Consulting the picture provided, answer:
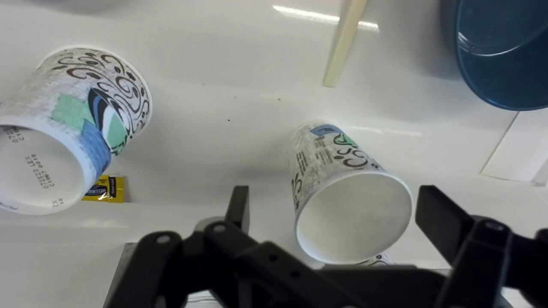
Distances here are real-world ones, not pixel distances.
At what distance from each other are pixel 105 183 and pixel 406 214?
0.880 feet

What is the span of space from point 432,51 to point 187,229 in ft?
1.011

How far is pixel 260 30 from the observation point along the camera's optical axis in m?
0.256

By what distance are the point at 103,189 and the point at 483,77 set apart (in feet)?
1.172

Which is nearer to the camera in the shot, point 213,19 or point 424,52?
point 213,19

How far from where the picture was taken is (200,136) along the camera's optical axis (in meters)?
0.298

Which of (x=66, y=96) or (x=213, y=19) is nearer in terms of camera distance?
(x=66, y=96)

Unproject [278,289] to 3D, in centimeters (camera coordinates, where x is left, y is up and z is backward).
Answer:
(-0.1, -3.4, -8.1)

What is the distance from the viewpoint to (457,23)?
21.4 centimetres

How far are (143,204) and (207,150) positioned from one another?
3.68 inches

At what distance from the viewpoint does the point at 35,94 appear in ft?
0.581

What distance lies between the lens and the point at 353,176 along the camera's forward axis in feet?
0.754

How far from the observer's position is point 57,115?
17.0cm

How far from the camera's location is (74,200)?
184mm

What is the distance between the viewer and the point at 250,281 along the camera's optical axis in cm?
9.3

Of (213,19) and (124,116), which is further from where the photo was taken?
(213,19)

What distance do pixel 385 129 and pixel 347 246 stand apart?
14.0 cm

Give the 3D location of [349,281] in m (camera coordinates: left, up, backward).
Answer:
(-0.021, -0.036, -0.090)

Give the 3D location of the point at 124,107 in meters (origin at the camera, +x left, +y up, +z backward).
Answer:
(0.109, 0.035, -0.225)

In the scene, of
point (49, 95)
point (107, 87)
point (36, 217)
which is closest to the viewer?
point (49, 95)

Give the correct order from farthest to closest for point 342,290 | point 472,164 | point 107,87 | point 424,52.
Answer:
point 472,164, point 424,52, point 107,87, point 342,290

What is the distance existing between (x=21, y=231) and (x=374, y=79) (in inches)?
15.18

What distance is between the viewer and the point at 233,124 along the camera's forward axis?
0.970 feet
